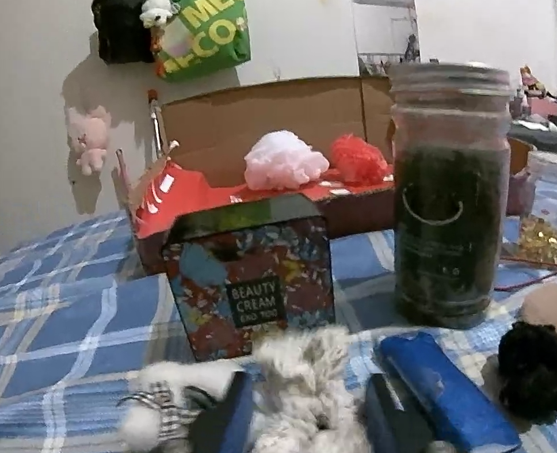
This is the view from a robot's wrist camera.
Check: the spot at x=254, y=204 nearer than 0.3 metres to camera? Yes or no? Yes.
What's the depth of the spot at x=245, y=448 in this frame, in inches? The camera is 3.4 inches from the spot at x=245, y=448.
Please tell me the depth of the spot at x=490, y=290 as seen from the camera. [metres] I'd say 0.154 metres.
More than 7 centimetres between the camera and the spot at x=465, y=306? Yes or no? Yes.
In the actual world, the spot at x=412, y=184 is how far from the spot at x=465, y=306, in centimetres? Looks like 6.5 centimetres.
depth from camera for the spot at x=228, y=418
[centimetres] Looks like 8.3 centimetres.
